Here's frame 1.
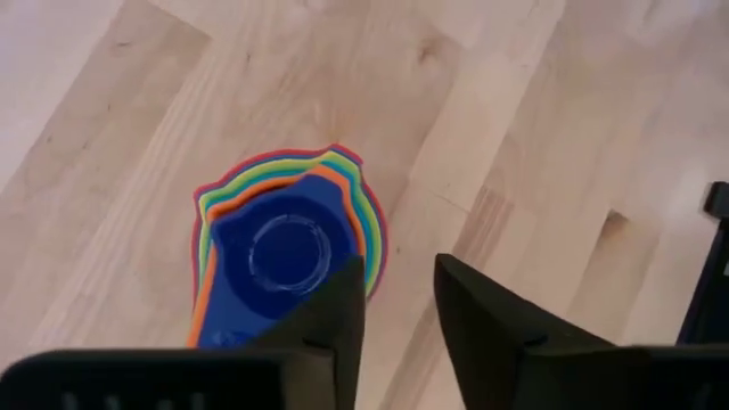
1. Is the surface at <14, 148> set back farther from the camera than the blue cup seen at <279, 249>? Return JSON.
{"answer": true}
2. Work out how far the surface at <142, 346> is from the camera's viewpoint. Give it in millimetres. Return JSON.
{"answer_mm": 198}
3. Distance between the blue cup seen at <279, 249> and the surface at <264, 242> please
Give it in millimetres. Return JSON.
{"answer_mm": 7}
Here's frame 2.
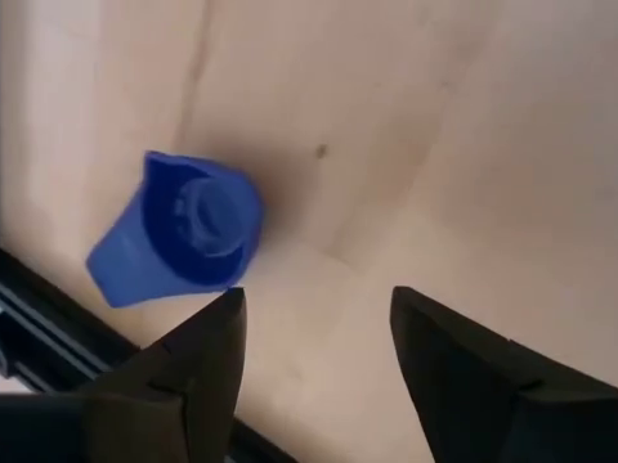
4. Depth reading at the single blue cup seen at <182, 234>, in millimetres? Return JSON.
{"answer_mm": 179}
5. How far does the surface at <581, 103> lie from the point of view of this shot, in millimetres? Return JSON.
{"answer_mm": 117}
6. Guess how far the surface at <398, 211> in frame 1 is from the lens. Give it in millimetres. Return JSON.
{"answer_mm": 229}
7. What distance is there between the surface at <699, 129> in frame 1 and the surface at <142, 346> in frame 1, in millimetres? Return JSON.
{"answer_mm": 407}
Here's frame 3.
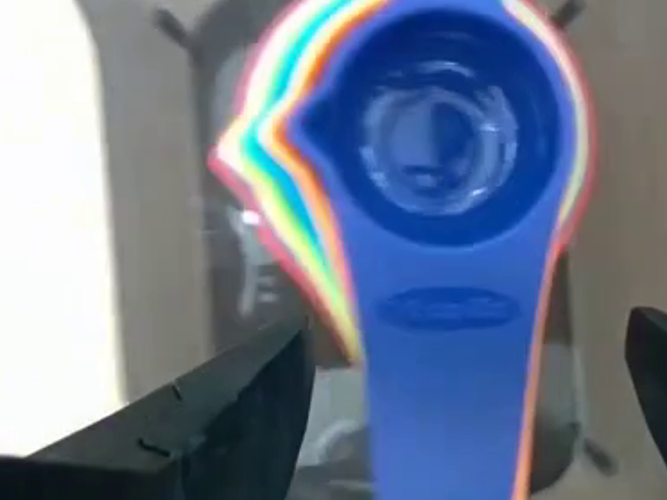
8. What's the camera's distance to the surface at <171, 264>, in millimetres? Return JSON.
{"answer_mm": 203}
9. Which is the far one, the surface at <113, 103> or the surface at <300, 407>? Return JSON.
{"answer": "surface at <113, 103>"}
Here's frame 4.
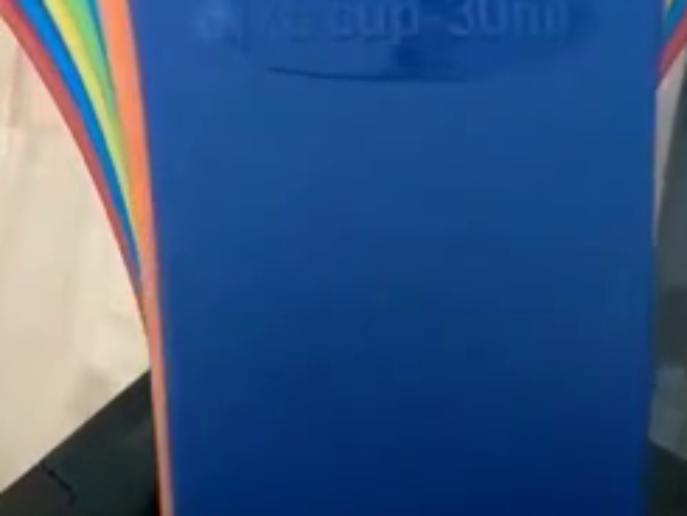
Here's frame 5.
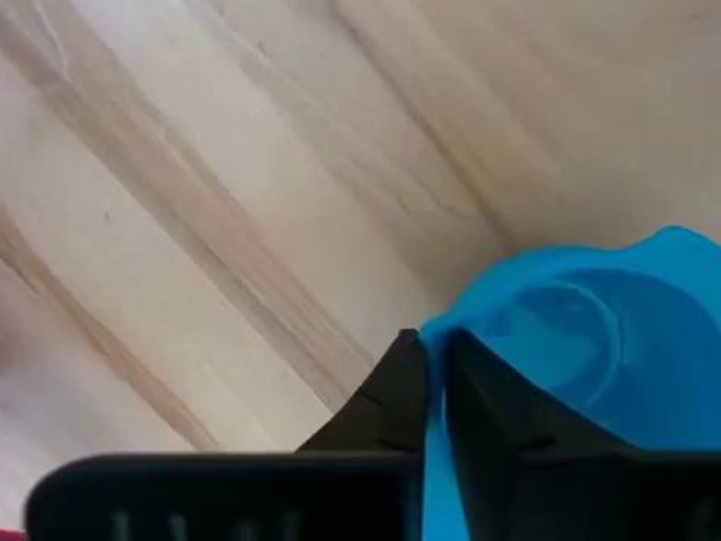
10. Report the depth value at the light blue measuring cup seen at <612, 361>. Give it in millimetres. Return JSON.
{"answer_mm": 124}
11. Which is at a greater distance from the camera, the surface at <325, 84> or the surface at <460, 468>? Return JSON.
{"answer": "surface at <325, 84>"}
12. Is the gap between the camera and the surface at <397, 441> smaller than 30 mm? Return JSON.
{"answer": false}
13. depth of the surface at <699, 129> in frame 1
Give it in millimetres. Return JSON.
{"answer_mm": 278}
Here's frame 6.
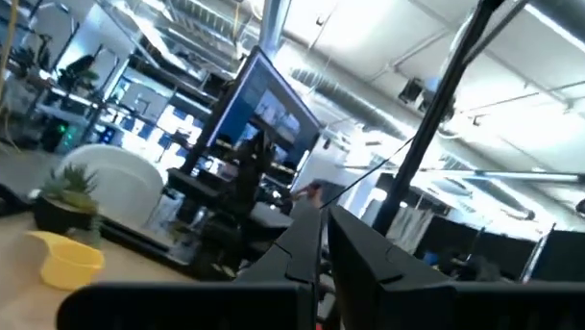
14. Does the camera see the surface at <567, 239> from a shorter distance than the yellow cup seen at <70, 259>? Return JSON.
{"answer": false}
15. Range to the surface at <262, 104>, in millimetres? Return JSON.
{"answer_mm": 1292}
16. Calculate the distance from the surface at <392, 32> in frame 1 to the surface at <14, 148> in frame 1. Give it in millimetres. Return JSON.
{"answer_mm": 220}
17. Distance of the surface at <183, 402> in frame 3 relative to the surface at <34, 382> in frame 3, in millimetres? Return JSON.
{"answer_mm": 154}
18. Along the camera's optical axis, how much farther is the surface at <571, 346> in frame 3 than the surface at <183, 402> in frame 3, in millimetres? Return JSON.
{"answer_mm": 123}
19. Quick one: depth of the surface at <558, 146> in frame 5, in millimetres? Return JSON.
{"answer_mm": 112}
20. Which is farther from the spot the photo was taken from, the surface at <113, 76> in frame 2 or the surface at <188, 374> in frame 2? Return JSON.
{"answer": "surface at <113, 76> in frame 2"}
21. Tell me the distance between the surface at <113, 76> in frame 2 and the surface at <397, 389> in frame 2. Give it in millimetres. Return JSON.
{"answer_mm": 179}
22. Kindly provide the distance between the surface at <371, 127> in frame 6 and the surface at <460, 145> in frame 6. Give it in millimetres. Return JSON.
{"answer_mm": 1491}
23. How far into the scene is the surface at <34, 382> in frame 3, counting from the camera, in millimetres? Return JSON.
{"answer_mm": 204}
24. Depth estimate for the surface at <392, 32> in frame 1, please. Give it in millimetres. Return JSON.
{"answer_mm": 233}
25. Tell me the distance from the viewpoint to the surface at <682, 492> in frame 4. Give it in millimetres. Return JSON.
{"answer_mm": 72}
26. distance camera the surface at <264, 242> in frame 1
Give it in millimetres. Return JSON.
{"answer_mm": 154}
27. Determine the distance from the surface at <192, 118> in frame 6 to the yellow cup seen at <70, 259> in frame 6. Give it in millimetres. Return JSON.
{"answer_mm": 4932}
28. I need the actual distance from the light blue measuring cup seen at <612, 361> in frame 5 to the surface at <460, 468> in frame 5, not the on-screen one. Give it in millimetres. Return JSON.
{"answer_mm": 64}
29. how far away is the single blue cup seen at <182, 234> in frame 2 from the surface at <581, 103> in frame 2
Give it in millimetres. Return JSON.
{"answer_mm": 149}
